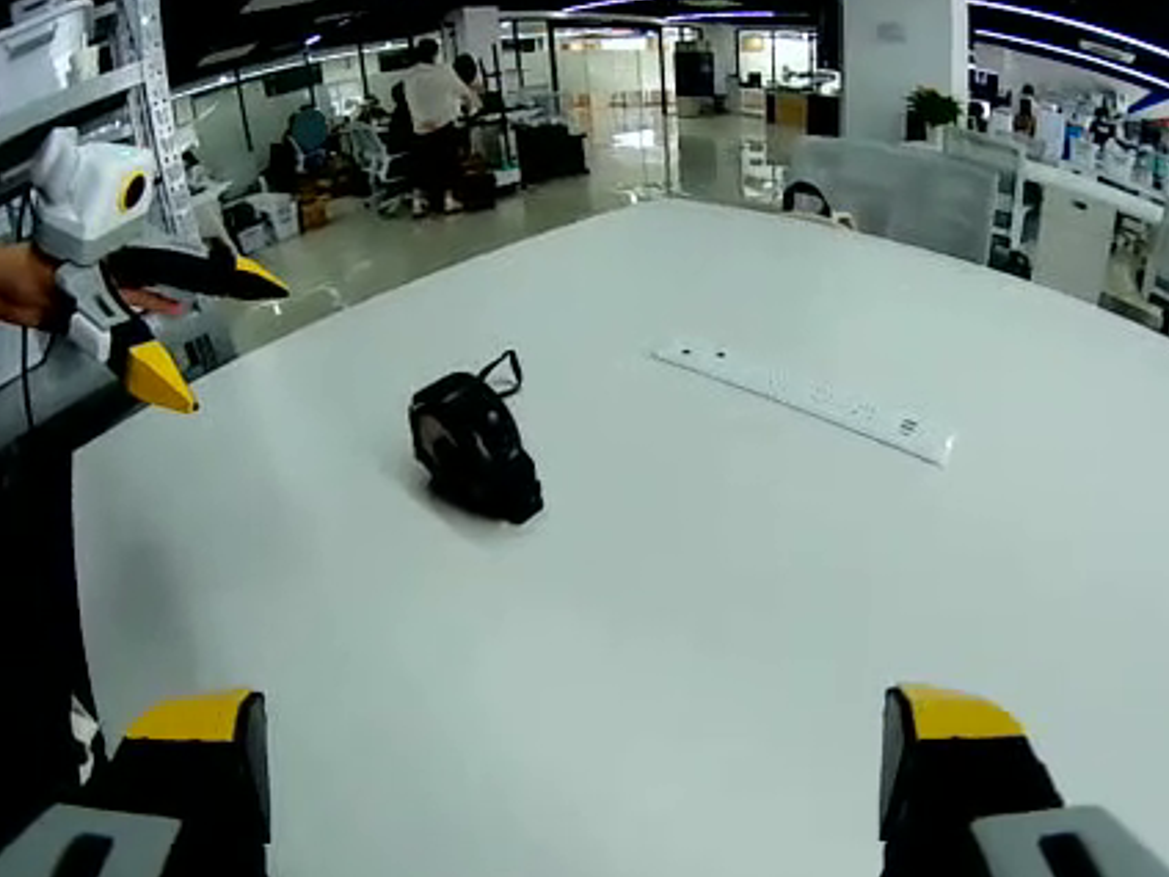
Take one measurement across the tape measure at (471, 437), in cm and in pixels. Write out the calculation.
Real size ≈ 9.9 cm
Endpoints: (461, 372), (484, 517)
Size in the image = sqrt((484 - 461)^2 + (517 - 372)^2) = 147 px
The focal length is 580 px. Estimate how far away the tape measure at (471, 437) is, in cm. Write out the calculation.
Distance from the camera = focal length * real size / size in the image = 580 * 9.9 / 147 = 39.1 cm
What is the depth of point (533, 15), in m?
5.17
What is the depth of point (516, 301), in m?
0.73
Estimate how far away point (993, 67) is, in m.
4.18
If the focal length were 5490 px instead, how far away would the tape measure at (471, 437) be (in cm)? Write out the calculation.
Distance from the camera = focal length * real size / size in the image = 5490 * 9.9 / 147 = 369.7 cm
